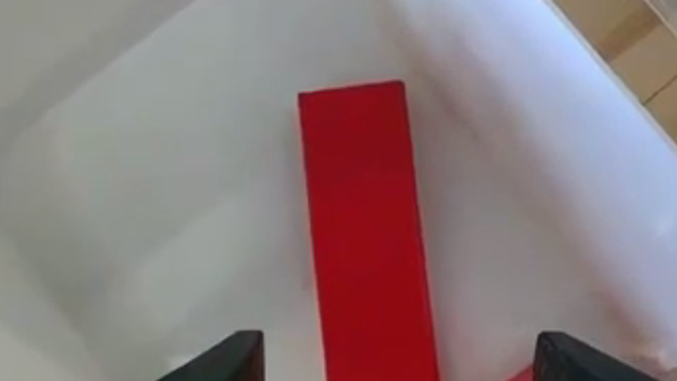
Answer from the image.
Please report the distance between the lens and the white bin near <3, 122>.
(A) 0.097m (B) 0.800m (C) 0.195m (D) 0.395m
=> C
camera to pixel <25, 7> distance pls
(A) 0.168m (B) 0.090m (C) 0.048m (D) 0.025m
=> A
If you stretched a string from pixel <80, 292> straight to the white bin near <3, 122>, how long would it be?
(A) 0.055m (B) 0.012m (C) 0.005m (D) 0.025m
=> A
